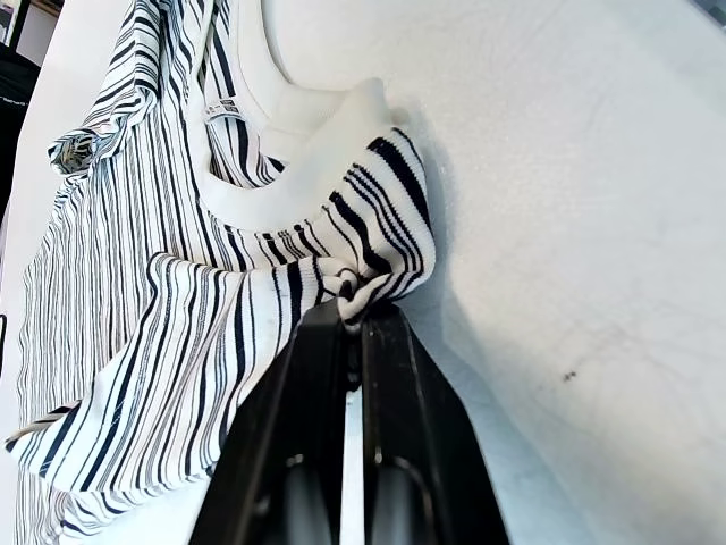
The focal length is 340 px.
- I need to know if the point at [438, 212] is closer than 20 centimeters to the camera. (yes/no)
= Yes.
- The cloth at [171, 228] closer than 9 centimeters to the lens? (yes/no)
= No.
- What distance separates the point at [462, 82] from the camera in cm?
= 9.6
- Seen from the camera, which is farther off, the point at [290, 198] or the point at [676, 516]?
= point at [290, 198]
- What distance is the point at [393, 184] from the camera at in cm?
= 9.0
